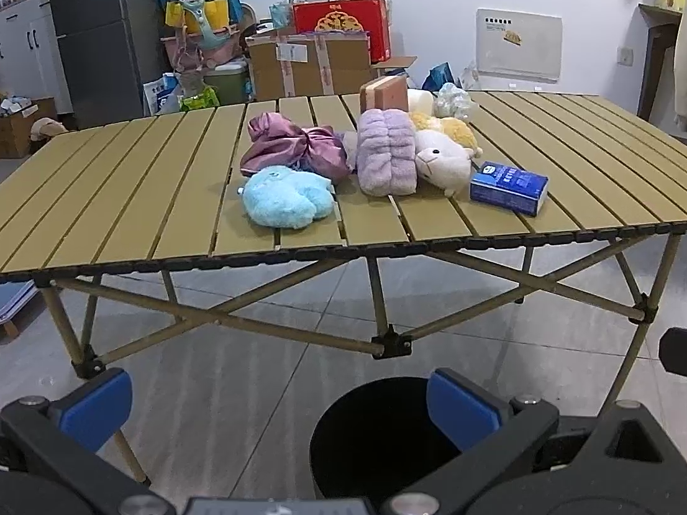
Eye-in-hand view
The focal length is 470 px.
Prompt: the black bin or the lilac plush toy nearer to camera
Response: The lilac plush toy

Prompt: What gripper opening do I need for the lilac plush toy?
Response: Approx. 0.060 meters

